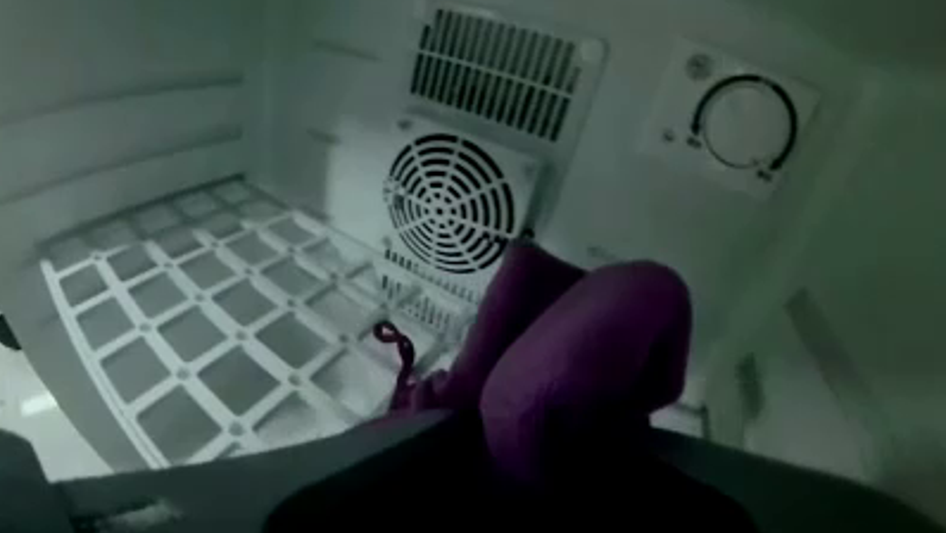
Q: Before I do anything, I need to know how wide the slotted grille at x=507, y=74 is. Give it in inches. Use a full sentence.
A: The slotted grille at x=507, y=74 measures 1.8 inches across.
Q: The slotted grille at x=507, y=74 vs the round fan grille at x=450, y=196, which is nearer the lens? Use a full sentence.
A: From the camera's viewpoint, the closer of the slotted grille at x=507, y=74 and the round fan grille at x=450, y=196 is the slotted grille.
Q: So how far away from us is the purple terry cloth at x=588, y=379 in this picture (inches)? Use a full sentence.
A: The distance between the lens and the purple terry cloth at x=588, y=379 is 3.3 inches.
